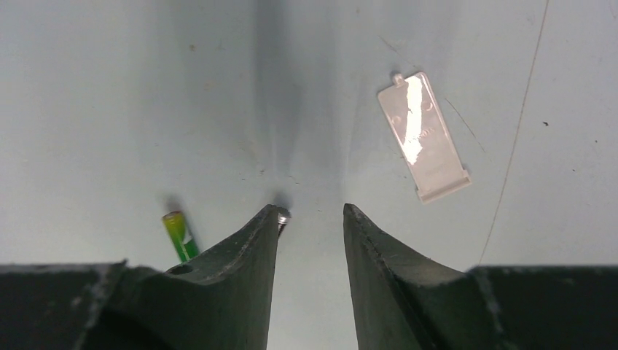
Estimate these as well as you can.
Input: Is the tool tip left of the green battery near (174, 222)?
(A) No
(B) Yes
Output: A
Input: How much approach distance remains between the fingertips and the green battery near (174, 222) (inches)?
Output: 0.2 in
